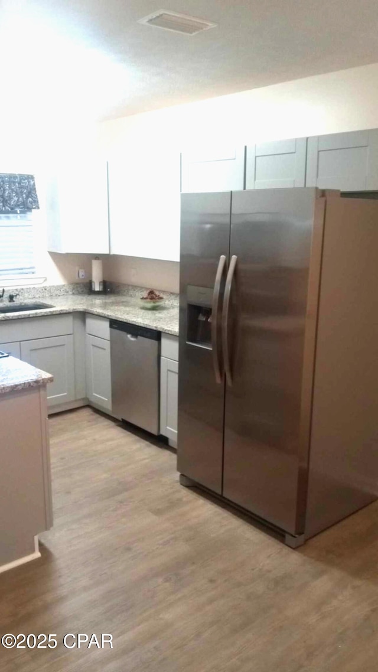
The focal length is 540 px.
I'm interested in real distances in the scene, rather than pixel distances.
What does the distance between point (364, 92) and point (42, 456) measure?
2.60m

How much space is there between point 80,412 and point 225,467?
6.20 feet

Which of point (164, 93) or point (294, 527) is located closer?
point (294, 527)

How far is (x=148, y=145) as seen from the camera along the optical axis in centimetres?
440

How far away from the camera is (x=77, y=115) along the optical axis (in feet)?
14.3

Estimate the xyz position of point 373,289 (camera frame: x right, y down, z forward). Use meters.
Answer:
(0.95, -0.24, 2.76)

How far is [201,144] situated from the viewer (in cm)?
364

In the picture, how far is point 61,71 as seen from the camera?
298 cm

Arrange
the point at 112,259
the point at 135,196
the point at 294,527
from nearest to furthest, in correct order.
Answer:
the point at 294,527, the point at 135,196, the point at 112,259

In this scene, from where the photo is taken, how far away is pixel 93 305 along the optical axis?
4.39 m

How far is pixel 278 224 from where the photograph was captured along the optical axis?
8.18 feet

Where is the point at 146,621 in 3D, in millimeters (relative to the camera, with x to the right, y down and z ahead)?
(-174, 1174, 2199)

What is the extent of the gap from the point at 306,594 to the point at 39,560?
126 centimetres

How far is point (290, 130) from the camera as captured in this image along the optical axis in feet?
11.2

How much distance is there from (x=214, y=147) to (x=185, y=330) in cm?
124

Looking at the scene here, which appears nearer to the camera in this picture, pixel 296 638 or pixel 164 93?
pixel 296 638

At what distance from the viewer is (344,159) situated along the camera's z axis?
282cm

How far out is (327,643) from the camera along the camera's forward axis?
209 cm

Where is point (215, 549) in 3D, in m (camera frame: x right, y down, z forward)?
(0.13, 1.07, 2.69)

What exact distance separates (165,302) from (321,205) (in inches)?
86.0

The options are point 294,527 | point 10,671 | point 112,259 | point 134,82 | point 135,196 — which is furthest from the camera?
point 112,259

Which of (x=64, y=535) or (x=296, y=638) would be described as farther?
(x=64, y=535)

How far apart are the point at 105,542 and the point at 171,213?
2.24m
